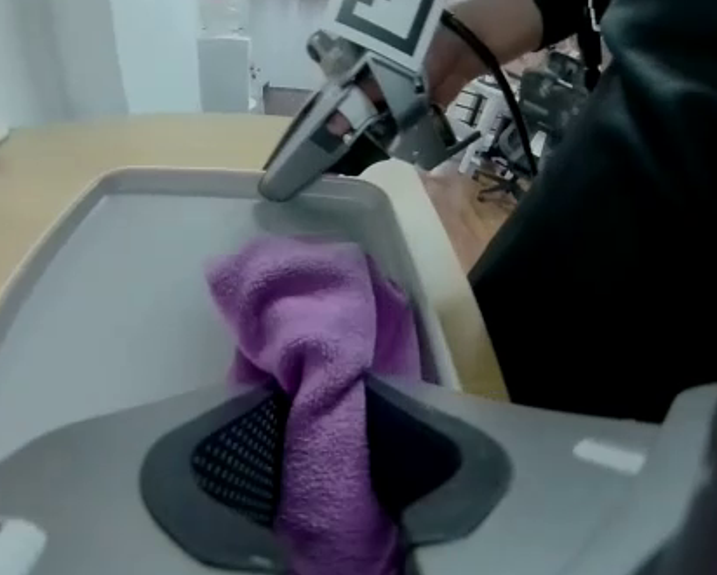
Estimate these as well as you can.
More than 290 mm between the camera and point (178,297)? No.
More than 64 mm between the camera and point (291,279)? Yes.
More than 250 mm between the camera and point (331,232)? No.
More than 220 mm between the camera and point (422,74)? No.
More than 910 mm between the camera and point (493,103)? Yes.
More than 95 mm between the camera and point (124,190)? Yes.
